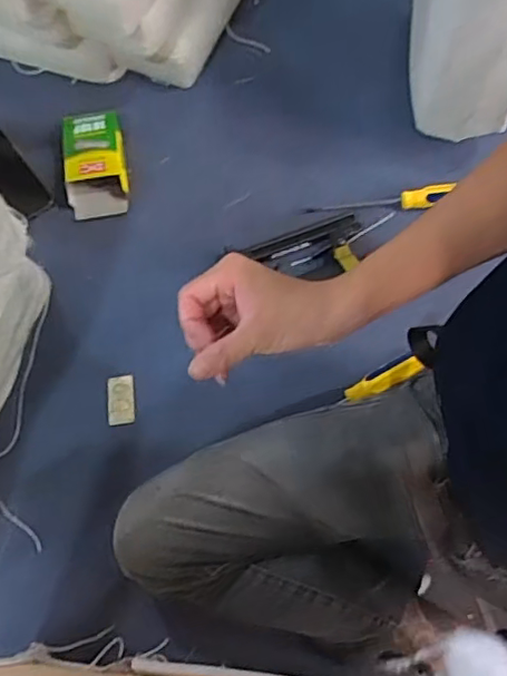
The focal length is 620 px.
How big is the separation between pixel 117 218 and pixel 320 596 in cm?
57.6

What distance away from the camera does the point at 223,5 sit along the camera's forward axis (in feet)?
3.164

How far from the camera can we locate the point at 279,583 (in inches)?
23.68

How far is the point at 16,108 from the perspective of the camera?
993mm

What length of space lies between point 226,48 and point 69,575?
77.8 centimetres

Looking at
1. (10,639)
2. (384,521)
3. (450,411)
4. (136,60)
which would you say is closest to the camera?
(450,411)

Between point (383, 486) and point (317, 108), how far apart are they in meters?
0.597

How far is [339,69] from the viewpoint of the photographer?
3.234 ft

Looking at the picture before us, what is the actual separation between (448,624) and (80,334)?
22.31 inches

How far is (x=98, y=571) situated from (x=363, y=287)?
0.471 m

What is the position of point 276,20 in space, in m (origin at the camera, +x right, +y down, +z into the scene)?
(0.038, -0.481, 0.995)

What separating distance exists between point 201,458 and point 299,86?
60.6 cm

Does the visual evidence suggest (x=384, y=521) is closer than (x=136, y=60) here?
Yes

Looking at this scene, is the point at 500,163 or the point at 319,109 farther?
the point at 319,109

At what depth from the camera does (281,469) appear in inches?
24.20

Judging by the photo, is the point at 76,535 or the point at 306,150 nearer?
the point at 76,535

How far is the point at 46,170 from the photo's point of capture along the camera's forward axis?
3.079 ft

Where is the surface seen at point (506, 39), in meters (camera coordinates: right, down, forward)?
(0.283, -0.331, 0.711)

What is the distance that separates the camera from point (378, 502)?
1.981 feet

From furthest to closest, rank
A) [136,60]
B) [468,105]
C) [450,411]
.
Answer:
[136,60]
[468,105]
[450,411]

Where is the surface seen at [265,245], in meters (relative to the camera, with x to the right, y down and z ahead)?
(0.018, -0.120, 0.838)

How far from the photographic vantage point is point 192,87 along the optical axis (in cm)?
96.7

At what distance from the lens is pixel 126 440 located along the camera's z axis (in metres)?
0.771
